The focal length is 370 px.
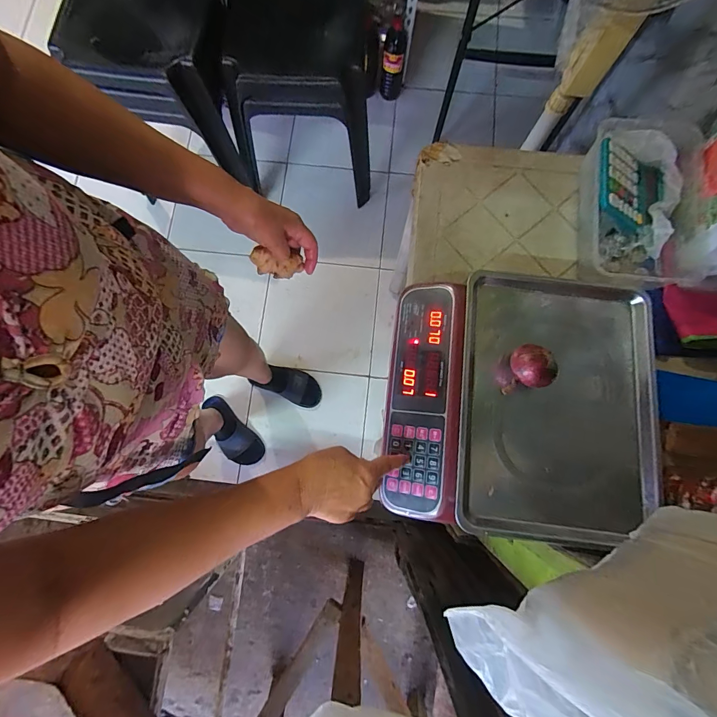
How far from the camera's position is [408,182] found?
1.337 meters

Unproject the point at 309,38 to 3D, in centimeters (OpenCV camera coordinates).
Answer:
(-13.8, -90.2, 101.5)

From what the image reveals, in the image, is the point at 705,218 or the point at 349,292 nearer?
the point at 705,218

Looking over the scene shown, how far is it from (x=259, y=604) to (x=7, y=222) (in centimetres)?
139.7

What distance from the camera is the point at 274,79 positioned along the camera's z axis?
93.8 cm

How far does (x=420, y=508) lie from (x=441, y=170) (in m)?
0.546

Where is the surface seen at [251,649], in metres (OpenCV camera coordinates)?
(-0.346, 0.938, 1.232)

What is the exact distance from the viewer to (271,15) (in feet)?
3.337

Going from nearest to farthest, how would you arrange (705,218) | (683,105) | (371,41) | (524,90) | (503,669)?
(503,669) < (705,218) < (683,105) < (371,41) < (524,90)

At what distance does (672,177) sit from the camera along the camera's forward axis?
57.9 cm

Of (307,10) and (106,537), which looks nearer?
(106,537)

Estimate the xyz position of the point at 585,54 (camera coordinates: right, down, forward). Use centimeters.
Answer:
(44.3, -59.4, 71.4)

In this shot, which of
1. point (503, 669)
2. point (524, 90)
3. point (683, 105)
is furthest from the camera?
point (524, 90)

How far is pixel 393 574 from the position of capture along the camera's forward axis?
1.247m

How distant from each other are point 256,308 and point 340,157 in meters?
0.635

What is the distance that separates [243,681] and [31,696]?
3.203 ft

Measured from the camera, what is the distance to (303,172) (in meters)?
1.401

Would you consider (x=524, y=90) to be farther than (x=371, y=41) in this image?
Yes

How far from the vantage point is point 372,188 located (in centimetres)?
140.0

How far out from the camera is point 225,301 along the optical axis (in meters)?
0.635

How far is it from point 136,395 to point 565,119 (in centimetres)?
158.7

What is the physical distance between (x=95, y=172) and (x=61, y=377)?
26.3cm

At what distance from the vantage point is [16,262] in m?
0.190
